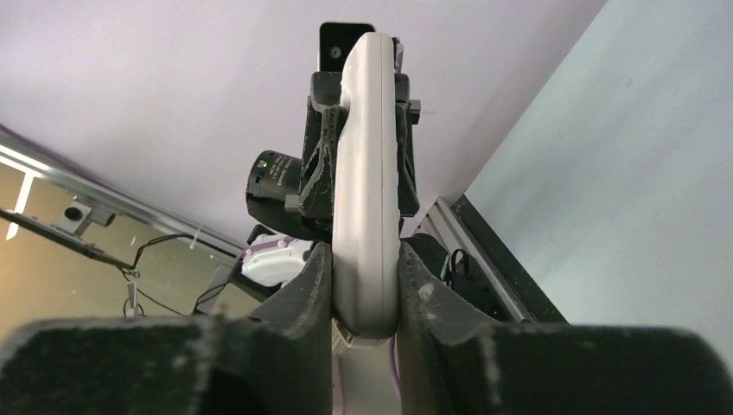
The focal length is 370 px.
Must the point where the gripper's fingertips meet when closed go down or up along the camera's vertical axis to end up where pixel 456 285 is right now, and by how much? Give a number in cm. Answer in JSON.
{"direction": "down", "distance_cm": 7.2}

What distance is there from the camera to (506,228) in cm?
50.9

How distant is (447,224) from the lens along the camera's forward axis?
657 millimetres

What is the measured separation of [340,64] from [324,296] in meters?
0.225

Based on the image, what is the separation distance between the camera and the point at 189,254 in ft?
2.376

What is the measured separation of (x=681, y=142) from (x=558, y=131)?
6.93 inches

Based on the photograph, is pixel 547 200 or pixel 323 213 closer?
pixel 323 213

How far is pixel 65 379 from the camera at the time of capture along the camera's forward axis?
0.102ft

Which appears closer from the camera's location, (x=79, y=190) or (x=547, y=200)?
(x=547, y=200)

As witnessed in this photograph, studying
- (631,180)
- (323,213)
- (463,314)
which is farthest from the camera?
(631,180)

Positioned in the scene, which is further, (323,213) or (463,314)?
(323,213)

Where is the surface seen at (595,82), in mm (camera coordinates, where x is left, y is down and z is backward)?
(-298, -167, -486)

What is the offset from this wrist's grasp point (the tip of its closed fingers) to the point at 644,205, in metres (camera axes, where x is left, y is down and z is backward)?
(-0.255, -0.021, -0.191)

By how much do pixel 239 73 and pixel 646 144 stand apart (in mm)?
577

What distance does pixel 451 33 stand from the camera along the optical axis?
2.045 feet

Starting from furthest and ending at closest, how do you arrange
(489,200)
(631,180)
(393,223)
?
(489,200), (631,180), (393,223)

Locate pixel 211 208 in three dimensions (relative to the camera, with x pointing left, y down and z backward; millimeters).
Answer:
(301, -1, -705)

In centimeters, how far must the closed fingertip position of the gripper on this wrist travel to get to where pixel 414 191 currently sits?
5.6

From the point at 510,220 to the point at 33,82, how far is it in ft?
2.534

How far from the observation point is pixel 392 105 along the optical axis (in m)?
0.147

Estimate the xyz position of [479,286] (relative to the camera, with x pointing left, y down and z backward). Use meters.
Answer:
(-0.134, 0.095, -0.453)

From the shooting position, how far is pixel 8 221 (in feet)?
2.057

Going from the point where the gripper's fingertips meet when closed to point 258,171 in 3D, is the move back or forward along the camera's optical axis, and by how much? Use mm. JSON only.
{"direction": "forward", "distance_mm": 159}

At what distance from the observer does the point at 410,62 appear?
63.6 centimetres

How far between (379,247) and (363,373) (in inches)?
24.31

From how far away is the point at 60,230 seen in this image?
615 millimetres

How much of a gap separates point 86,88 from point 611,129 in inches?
30.37
